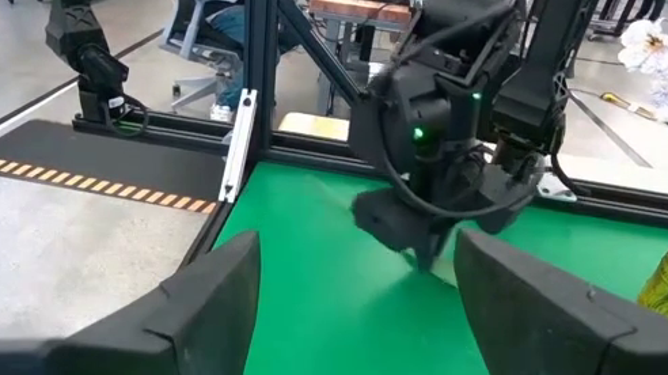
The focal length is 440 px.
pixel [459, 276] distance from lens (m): 0.104
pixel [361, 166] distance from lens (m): 0.630
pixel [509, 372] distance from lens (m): 0.084
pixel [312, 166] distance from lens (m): 0.628
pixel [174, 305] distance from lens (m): 0.067
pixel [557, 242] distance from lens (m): 0.560
